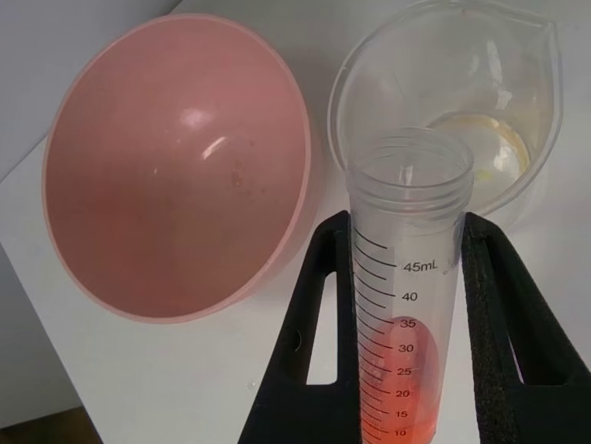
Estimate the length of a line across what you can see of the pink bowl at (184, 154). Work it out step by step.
True span: about 14.8 cm
Edge pixels: (130, 31), (224, 306)
Apparent span = sqrt((224 - 130)^2 + (306 - 31)^2) = 291 px
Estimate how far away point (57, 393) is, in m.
0.75
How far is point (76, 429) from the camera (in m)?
1.37
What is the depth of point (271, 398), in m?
0.08
